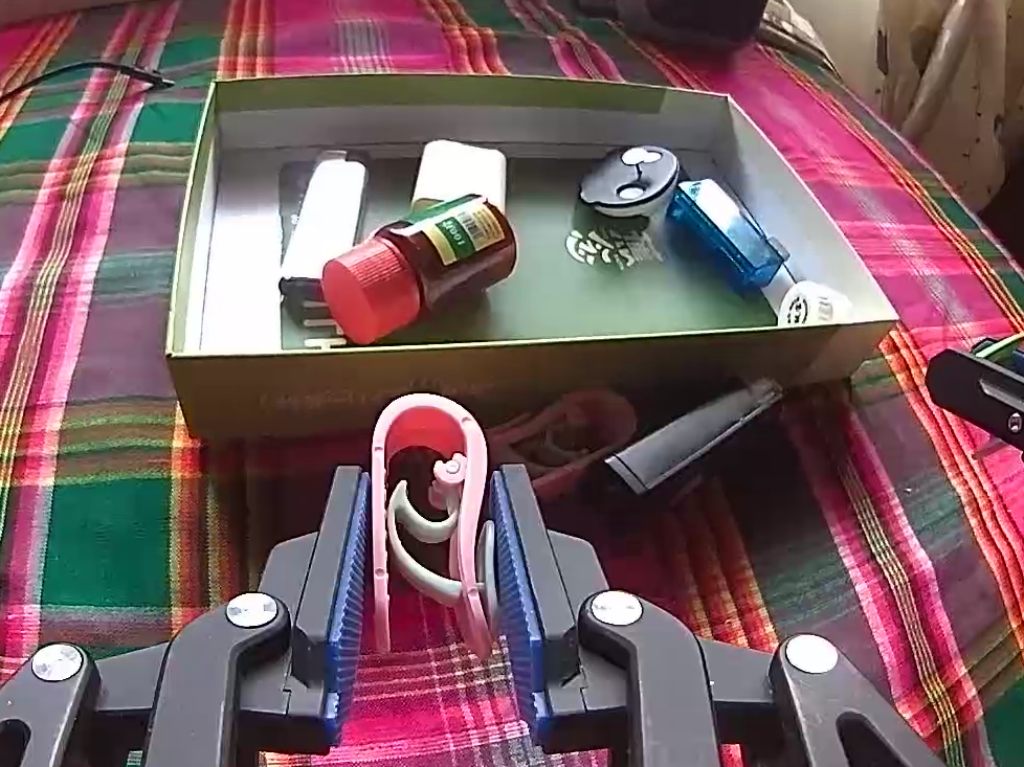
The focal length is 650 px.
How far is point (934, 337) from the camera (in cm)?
23.6
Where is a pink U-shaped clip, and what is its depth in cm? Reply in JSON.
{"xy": [422, 419], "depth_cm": 12.0}
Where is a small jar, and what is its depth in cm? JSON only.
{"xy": [445, 253], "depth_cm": 18.7}
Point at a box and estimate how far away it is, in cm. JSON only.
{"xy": [596, 310], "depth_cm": 22.1}
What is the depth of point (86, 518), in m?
0.153
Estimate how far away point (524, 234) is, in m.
0.243
